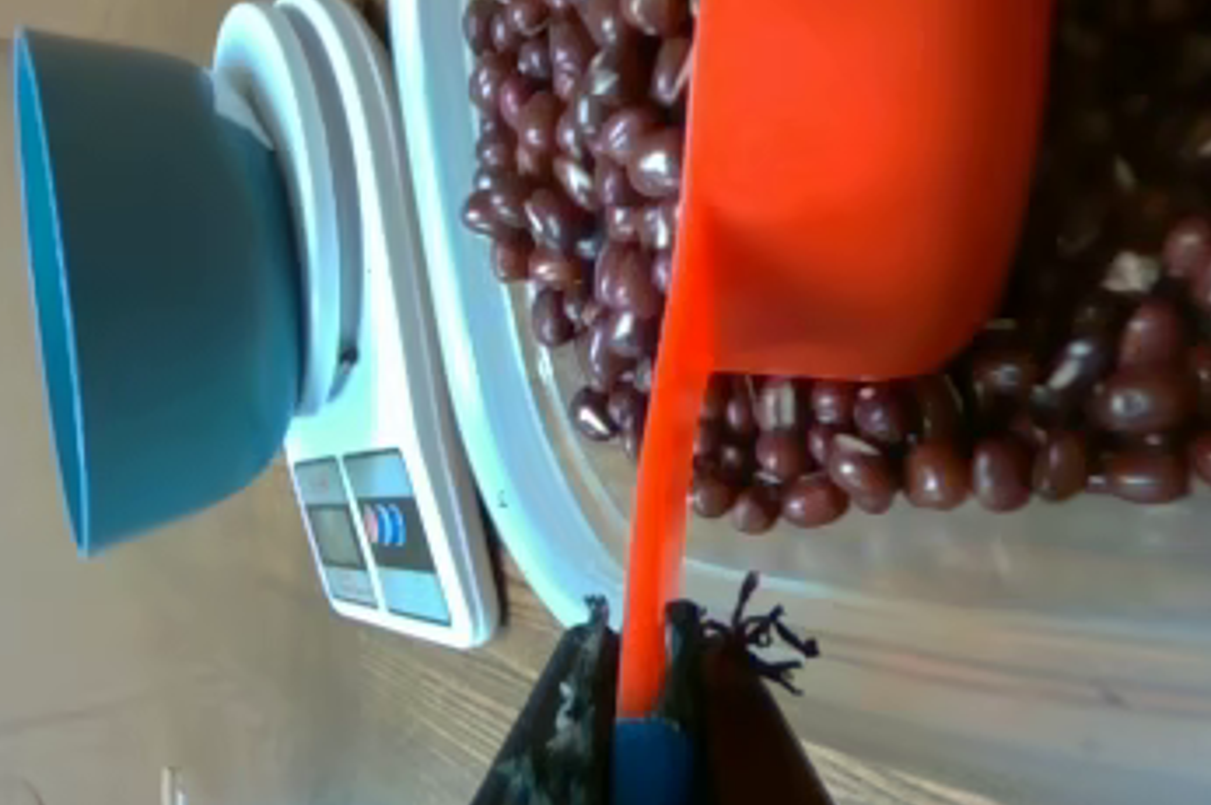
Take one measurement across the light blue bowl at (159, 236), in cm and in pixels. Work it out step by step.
Actual span ~ 13.8 cm
Edges: (139, 52), (190, 511)
Apparent span = sqrt((190 - 139)**2 + (511 - 52)**2) = 462 px
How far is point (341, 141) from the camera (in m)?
0.34
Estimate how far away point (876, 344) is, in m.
0.10
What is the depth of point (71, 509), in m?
0.38
